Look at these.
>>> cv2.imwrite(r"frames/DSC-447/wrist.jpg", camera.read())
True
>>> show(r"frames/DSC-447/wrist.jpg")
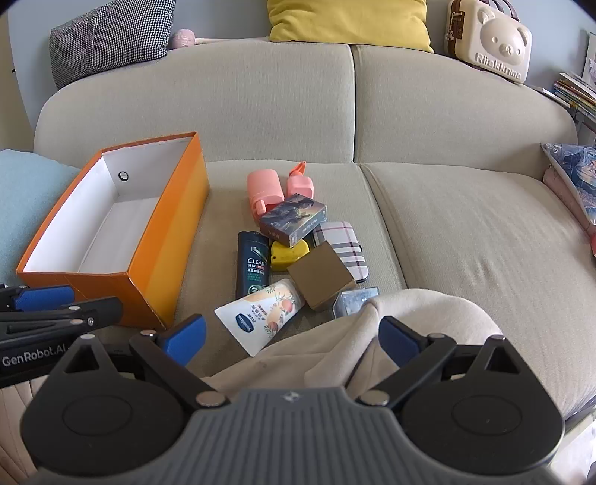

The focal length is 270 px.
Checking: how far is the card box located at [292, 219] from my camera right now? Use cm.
36.4 cm
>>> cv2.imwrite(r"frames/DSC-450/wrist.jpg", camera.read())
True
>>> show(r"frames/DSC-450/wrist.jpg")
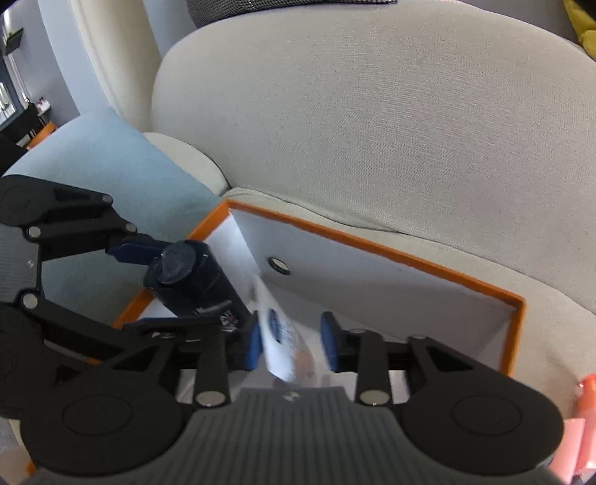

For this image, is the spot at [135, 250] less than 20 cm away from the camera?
yes
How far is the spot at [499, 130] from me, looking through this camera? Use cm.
18.4 cm
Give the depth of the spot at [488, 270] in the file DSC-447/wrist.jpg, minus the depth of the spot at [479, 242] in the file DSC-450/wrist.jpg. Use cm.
9.9 cm
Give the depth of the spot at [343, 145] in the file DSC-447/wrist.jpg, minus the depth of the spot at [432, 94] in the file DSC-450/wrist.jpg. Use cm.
31.8 cm
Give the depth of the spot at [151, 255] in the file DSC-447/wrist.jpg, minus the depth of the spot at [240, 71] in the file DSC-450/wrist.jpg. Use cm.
-7.4 cm
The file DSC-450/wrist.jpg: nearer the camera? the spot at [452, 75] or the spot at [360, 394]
the spot at [360, 394]
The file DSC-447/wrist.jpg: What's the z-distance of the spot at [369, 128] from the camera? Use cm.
50.7 cm
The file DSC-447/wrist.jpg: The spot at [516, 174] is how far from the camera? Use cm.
55.3 cm
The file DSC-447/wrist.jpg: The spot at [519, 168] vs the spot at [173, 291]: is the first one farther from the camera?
yes
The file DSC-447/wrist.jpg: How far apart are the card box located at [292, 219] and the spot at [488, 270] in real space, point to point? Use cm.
30.7 cm
